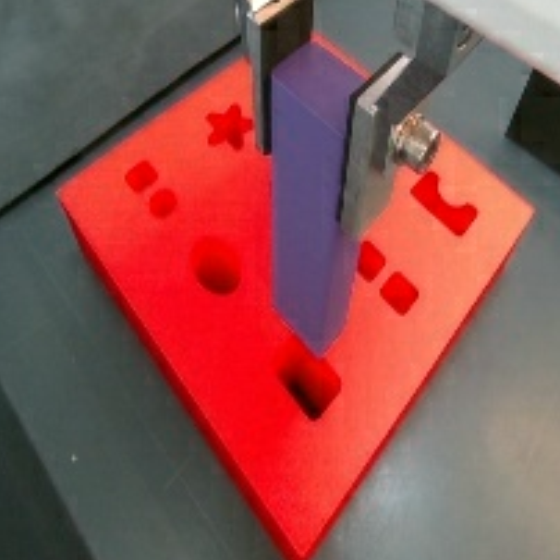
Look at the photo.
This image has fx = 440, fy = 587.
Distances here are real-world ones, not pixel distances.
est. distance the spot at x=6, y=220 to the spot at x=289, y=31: 0.300 m
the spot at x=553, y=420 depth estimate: 0.277 m
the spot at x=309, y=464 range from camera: 0.215 m
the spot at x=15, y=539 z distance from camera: 0.244 m
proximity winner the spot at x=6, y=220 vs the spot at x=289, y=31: the spot at x=289, y=31
